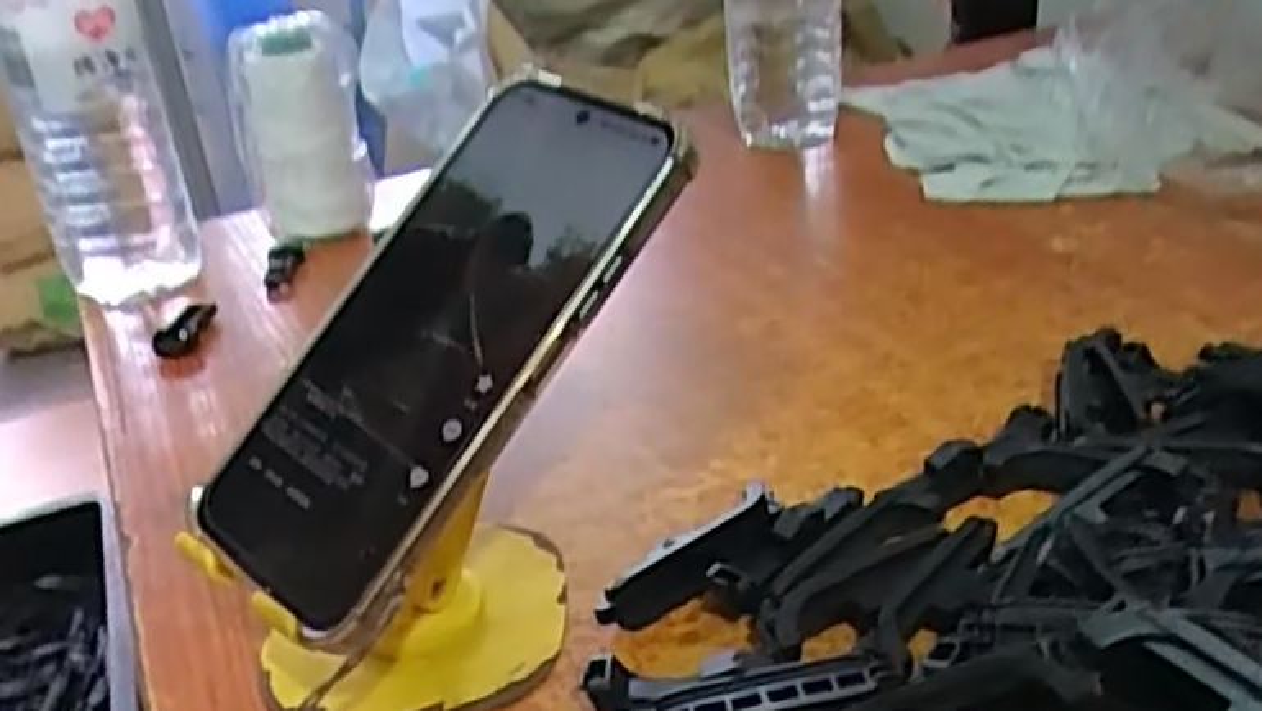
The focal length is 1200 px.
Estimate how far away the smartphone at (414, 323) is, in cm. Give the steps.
Edge pixels: (623, 102), (259, 588)
Real size parallel to the image plane ≈ 17.0 cm
Apparent size = √((623 - 259)² + (588 - 102)²) = 607 px
Distance = focal length · real size / apparent size = 1200 · 17.0 / 607 = 33.6 cm
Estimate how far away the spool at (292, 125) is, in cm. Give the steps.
Edge pixels: (285, 14), (315, 239)
Real size parallel to the image plane ≈ 12.1 cm
Apparent size = √((315 - 285)² + (239 - 14)²) = 227 px
Distance = focal length · real size / apparent size = 1200 · 12.1 / 227 = 64.0 cm
